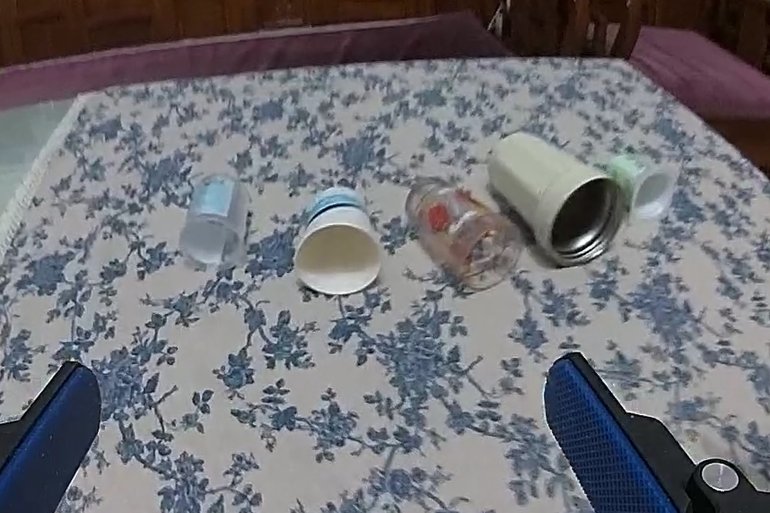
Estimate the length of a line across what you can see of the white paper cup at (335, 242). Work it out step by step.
Real span ≈ 6.5 cm
Opposite edges: (298, 242), (379, 242)
Span in pixels = 379 − 298 = 81 px
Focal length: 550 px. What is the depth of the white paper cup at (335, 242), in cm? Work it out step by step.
Depth = focal length × real span ÷ span in pixels = 550 × 6.5 ÷ 81 = 44.1 cm
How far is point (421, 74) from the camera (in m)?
0.851
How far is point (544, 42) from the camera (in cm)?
109.8
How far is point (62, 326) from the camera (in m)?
0.441
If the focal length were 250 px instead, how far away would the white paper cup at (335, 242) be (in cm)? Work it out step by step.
Depth = focal length × real span ÷ span in pixels = 250 × 6.5 ÷ 81 = 20.1 cm
